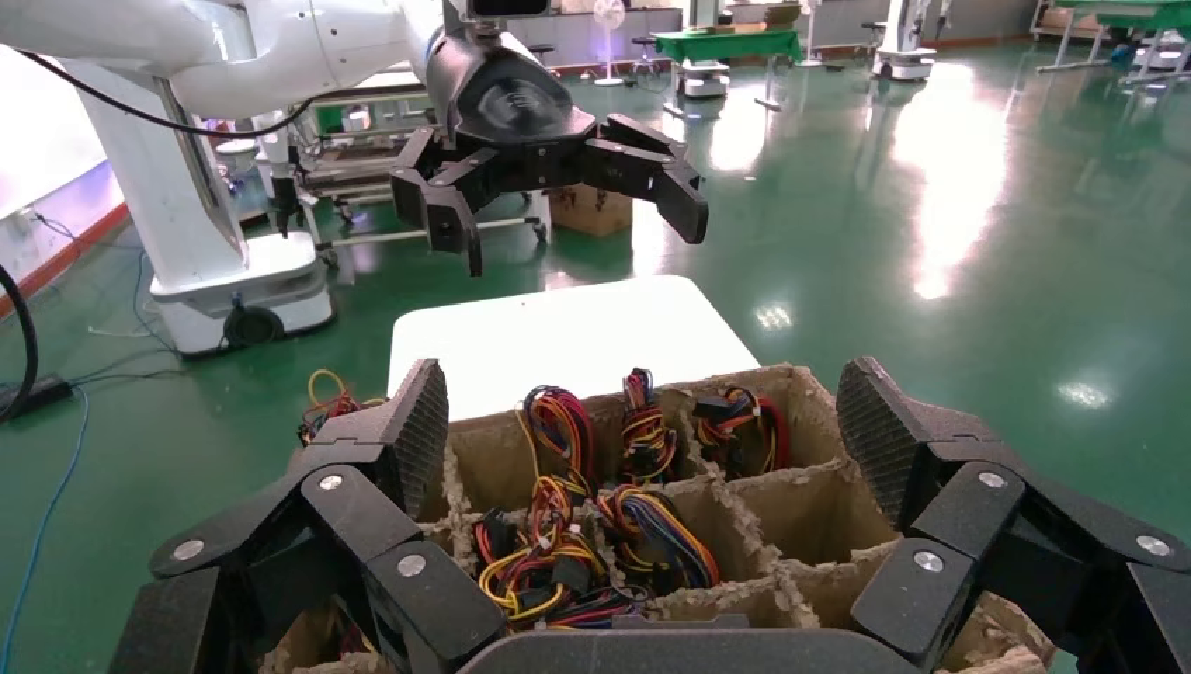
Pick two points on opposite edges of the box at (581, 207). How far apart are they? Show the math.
Physical size: about 47.1 cm
Edges: (550, 200), (630, 220)
Apparent size = sqrt((630 - 550)^2 + (220 - 200)^2) = 82 px
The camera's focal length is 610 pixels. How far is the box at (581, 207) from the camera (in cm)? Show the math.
Depth = focal length * physical size / apparent size = 610 * 47.1 / 82 = 350.4 cm
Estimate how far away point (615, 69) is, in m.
7.077
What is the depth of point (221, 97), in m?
0.519
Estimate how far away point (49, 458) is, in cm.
199.3
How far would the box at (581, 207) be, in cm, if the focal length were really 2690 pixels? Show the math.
Depth = focal length * physical size / apparent size = 2690 * 47.1 / 82 = 1545.1 cm
